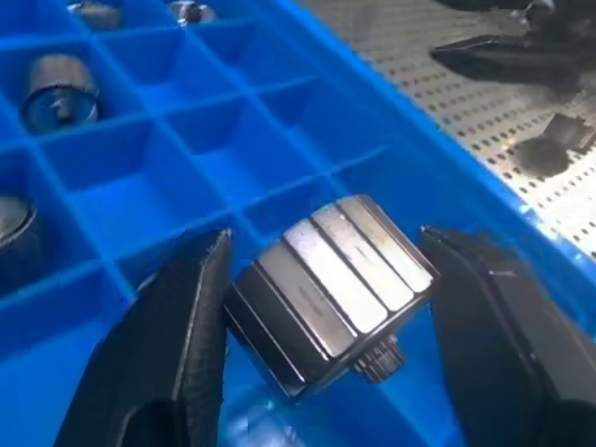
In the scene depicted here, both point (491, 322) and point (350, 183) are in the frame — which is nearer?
point (491, 322)

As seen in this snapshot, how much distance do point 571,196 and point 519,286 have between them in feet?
1.326

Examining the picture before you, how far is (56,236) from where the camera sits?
6.70 inches

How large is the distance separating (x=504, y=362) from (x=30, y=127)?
0.632 ft

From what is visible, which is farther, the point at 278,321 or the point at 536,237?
the point at 536,237

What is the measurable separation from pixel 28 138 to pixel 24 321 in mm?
66

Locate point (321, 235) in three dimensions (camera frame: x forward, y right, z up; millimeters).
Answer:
(91, 4, -2)

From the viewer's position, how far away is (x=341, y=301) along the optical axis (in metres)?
0.085

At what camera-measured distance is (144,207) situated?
213 mm

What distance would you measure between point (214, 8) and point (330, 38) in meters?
0.084

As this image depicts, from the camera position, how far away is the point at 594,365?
2.60 inches

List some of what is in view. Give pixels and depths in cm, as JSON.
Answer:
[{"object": "roller", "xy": [330, 288], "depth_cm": 8.5}]

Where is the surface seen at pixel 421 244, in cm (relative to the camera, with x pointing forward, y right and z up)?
(10.1, 2.4, -0.4)

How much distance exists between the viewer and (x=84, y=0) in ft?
0.818

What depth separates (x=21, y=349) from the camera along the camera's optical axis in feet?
0.505

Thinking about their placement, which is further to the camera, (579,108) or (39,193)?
(579,108)

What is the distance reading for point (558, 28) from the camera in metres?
0.317

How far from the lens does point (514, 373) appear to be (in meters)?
0.068
